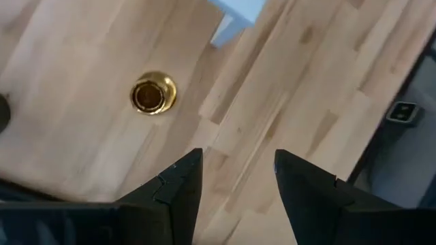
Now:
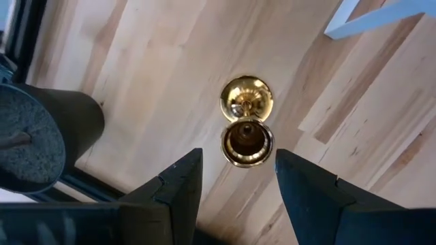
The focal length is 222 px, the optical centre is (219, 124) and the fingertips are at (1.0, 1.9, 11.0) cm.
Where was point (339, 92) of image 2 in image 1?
[225, 85]
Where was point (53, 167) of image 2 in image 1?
out of view
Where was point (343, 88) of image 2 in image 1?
[227, 82]
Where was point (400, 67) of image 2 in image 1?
[261, 68]
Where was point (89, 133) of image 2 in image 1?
out of view
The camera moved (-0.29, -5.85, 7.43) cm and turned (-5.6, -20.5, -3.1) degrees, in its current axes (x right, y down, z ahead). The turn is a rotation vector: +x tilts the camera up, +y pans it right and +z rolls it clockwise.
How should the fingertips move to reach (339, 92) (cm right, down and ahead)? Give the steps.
Same point in image 1: (225, 85)
Lens distortion: small
Without the rotation = (225, 85) rotated by (5.6, 20.5, 3.1) degrees = (313, 61)
Disparity in y = 61 - 92 = -31 px
Pixels from centre = 61 - 124 = -63 px
Depth = (focal length * move down - pixels from centre * move ahead) / disparity = (222 * (-5.85) - (-63) * 7.43) / (-31) = (-1298.7 - (-468.09)) / (-31) = -830.61 / (-31) = 26.8 cm
Right of the camera ≈ 14.7 cm
Down from the camera ≈ -3.9 cm
From the fingertips = (right, down, depth) - fingertips = (14.7, -3.9, 26.8) - (1.0, 1.9, 11.0) = (13.7, -5.8, 15.8) cm
Between the fingers? no
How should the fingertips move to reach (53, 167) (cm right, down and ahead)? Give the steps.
Same point in image 1: out of view, so can't triangulate
Estimated depth ≈ 23.9 cm
Right of the camera ≈ -18.2 cm
Down from the camera ≈ 4.7 cm
From the fingertips = (right, down, depth) - fingertips = (-18.2, 4.7, 23.9) - (1.0, 1.9, 11.0) = (-19.2, 2.8, 12.9) cm
Between the fingers? no
